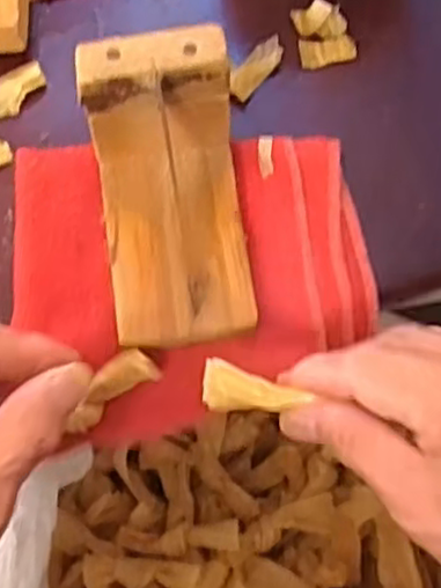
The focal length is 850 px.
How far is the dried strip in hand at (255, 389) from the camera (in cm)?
31.5
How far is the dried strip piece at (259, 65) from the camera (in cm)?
41.8
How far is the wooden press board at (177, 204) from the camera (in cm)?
34.6
